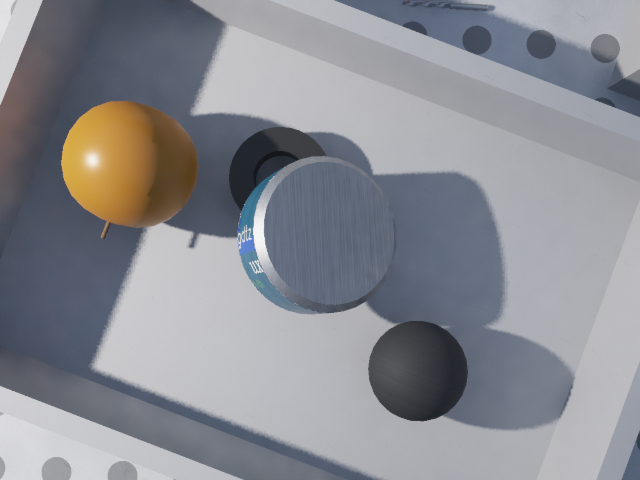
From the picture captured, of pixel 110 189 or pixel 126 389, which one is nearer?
pixel 110 189

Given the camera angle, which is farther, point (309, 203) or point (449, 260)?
point (449, 260)

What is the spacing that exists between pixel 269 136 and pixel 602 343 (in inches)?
9.09

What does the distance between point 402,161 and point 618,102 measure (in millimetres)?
142

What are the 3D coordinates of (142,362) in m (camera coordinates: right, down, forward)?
(-0.109, 0.075, 0.435)

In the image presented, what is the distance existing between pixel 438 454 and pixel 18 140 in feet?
1.014

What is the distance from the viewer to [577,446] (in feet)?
1.307

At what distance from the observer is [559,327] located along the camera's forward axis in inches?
17.25

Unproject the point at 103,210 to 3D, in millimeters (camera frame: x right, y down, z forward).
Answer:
(-116, -16, 380)

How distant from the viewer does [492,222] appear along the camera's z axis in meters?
0.440

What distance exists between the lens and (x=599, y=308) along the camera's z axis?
43.9 centimetres

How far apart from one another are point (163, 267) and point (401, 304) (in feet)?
0.487

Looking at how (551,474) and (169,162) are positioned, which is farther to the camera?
(551,474)

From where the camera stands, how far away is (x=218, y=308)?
43.7 centimetres

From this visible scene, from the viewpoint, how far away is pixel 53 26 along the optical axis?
0.392 metres

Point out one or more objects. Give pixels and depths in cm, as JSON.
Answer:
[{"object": "ball", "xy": [418, 371], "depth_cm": 38.1}]

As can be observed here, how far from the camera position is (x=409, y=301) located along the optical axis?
1.437 ft

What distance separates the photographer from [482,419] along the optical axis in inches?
17.16
